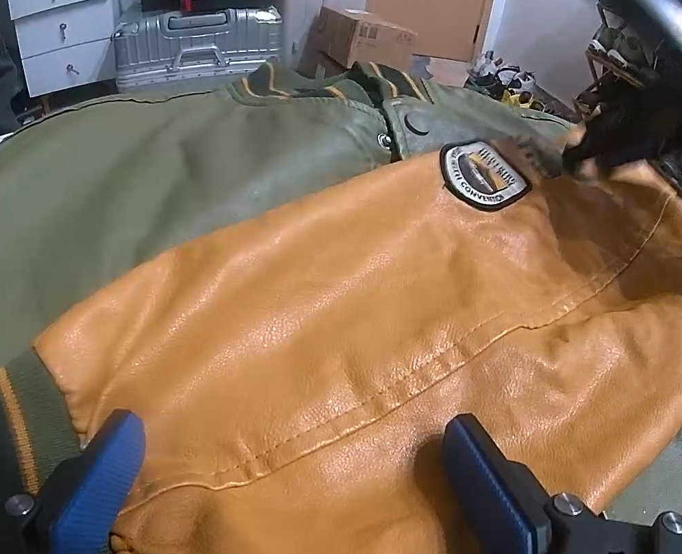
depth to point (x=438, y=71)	64 in
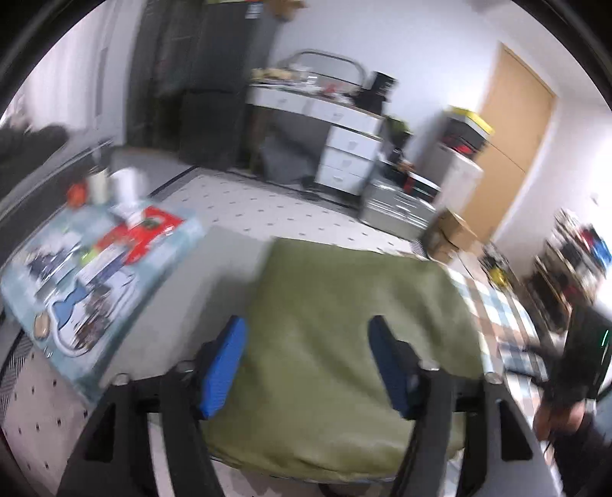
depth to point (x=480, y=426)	2 in
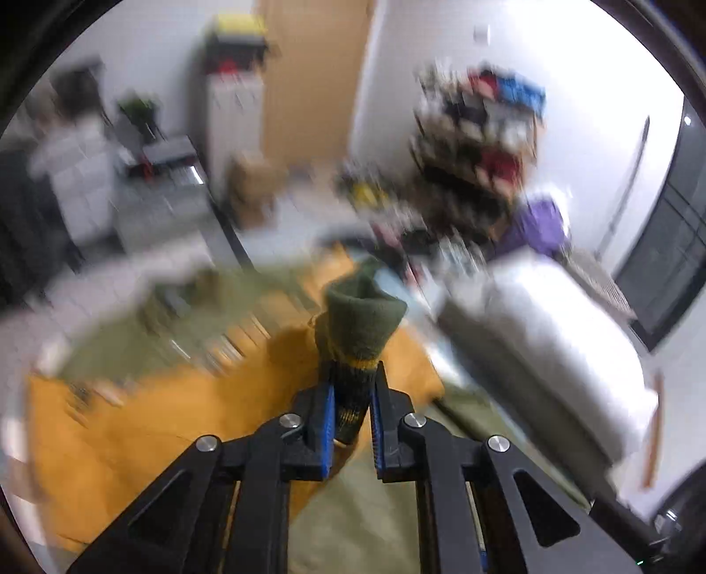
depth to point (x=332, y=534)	6 in
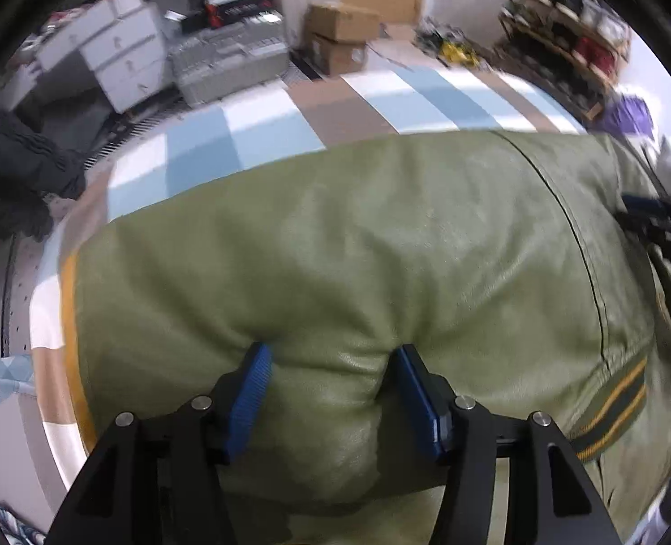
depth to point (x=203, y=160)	8 in
